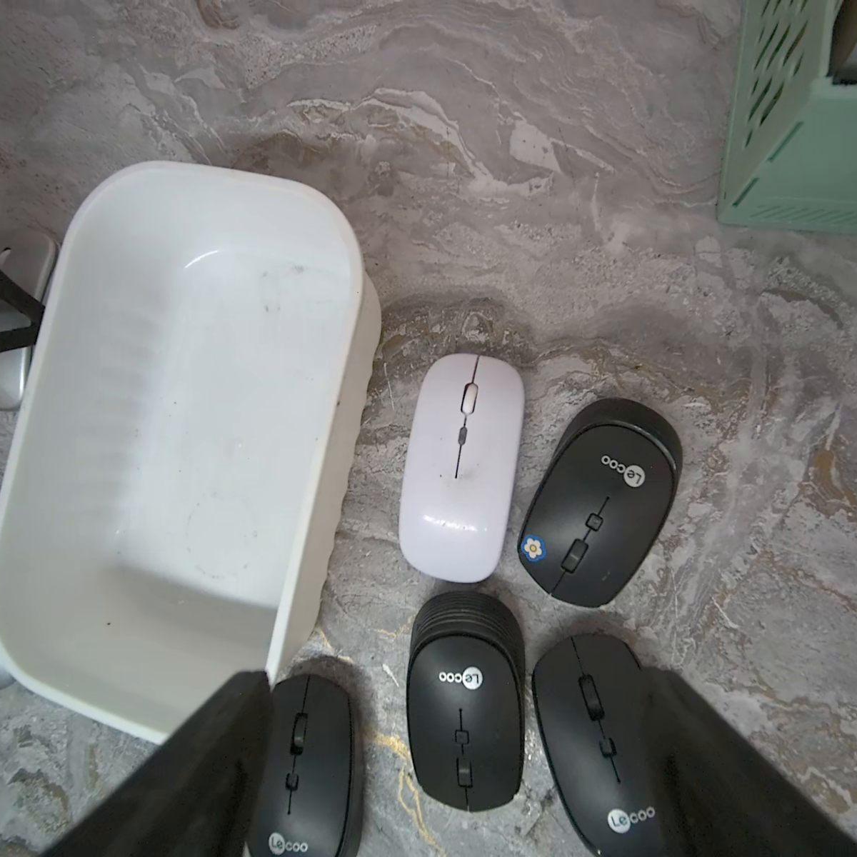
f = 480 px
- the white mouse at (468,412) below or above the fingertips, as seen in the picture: Above.
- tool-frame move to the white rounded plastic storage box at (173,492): Left: 175 millimetres, down: 78 millimetres and forward: 180 millimetres.
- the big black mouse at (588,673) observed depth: 231 millimetres.
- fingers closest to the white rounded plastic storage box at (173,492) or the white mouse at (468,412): The white mouse.
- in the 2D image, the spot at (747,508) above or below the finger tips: Above.
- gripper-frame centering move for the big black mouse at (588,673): Right: 61 millimetres and down: 117 millimetres.
